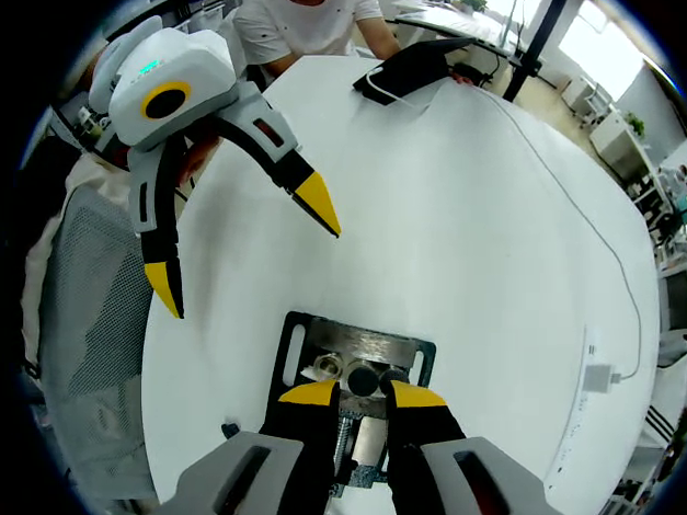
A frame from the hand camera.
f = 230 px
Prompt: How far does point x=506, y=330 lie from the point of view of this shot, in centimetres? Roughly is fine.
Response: 19 centimetres.

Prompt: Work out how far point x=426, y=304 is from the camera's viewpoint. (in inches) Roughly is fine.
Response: 8 inches.

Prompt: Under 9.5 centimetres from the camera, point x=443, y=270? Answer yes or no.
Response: No.

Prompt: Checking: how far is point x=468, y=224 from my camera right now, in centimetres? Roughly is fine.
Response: 23 centimetres.

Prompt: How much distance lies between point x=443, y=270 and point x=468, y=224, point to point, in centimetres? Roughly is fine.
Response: 7 centimetres.

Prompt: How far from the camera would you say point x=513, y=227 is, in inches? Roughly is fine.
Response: 9 inches.

